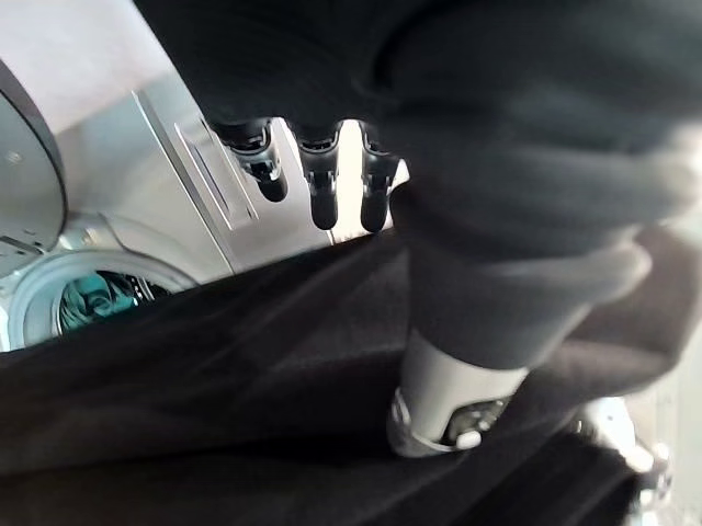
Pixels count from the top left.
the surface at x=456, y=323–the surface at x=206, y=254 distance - 414 mm
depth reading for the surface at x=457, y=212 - 74 mm
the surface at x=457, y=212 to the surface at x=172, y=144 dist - 412 mm
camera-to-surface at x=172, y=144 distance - 385 mm
